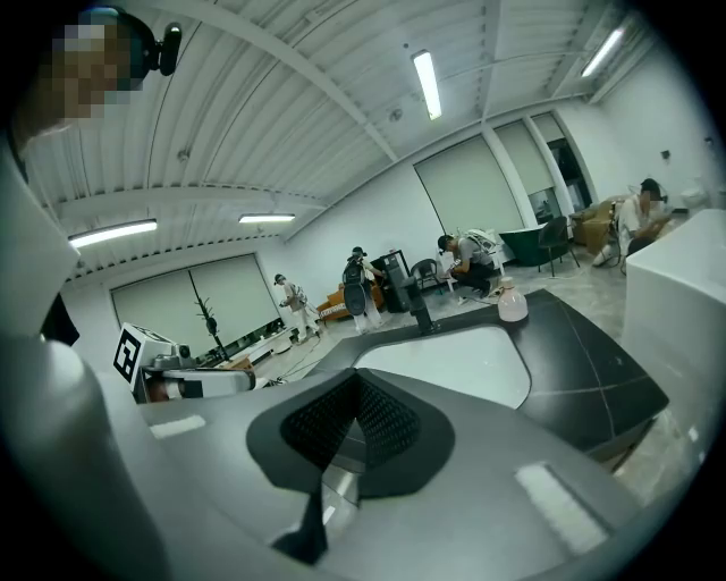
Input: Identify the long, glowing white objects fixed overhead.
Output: They are ceiling lights.
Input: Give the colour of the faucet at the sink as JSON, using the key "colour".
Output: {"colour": "black"}
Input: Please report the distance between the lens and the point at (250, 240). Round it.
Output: Estimated at 4.0 m.
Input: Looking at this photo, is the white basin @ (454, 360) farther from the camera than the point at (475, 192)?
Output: No.
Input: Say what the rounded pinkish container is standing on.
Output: It is standing on the dark countertop beside the sink.
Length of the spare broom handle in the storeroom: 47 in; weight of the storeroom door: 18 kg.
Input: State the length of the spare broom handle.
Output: 47 in
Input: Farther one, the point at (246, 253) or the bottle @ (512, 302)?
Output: The point at (246, 253) is further.
